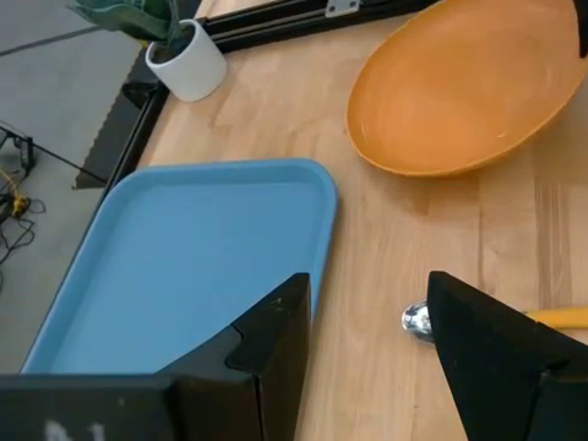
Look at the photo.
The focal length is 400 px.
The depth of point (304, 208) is 45 cm.
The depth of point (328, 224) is 40 cm.
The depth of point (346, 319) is 37 cm.
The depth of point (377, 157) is 41 cm.
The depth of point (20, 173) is 263 cm.
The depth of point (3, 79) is 349 cm.
